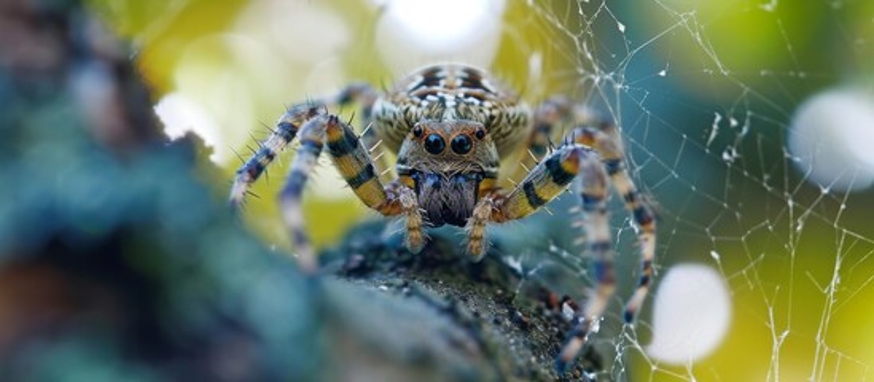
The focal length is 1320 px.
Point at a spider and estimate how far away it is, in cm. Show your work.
Location: (464, 169)
Opposite edges: (276, 124), (651, 214)
Size in the image = √((651 - 276)² + (214 - 124)²) = 386 px
Physical size ≈ 2.6 cm
Distance = focal length × physical size / size in the image = 1320 × 2.6 / 386 = 8.9 cm
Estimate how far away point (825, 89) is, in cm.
10.6
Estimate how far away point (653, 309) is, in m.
0.108
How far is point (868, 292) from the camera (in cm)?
10.2
